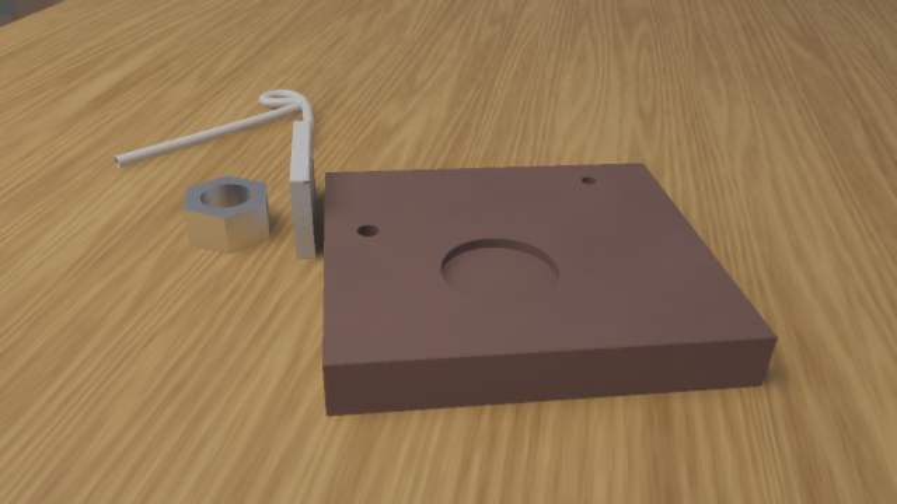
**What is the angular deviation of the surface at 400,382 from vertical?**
0°.

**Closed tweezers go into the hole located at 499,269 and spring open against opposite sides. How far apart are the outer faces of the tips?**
2.0 inches.

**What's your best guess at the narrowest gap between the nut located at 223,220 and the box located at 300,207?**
0.5 inches.

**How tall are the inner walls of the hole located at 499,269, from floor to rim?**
0.2 inches.

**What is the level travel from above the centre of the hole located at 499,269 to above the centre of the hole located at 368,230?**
2.5 inches.

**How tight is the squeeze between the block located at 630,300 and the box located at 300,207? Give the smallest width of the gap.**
0.2 inches.

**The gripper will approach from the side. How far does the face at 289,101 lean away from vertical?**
83°.

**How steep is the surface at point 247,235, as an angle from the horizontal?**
90°.

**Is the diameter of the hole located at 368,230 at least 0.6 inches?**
No.

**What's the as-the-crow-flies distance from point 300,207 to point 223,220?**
1.5 inches.

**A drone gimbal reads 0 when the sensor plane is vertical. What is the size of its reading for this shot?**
33°.

